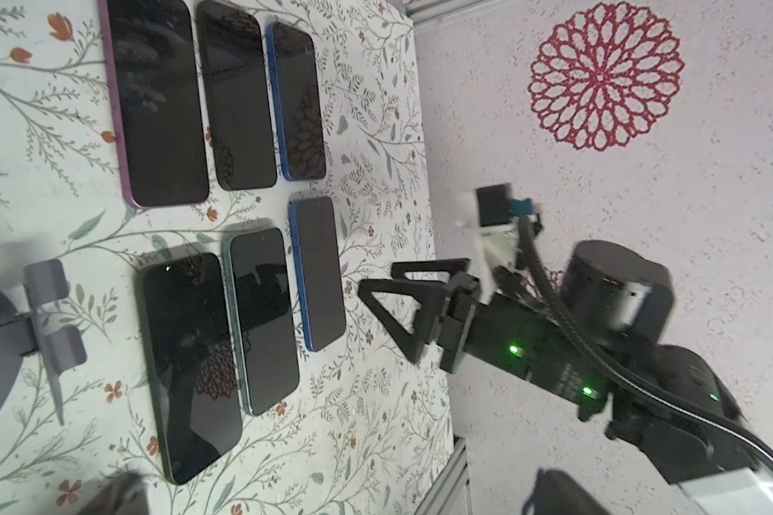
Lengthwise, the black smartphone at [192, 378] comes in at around 146mm.
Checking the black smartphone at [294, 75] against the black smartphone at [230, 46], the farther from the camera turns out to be the black smartphone at [294, 75].
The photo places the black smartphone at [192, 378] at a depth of 338mm.
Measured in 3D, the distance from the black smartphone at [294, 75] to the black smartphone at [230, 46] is 87mm.
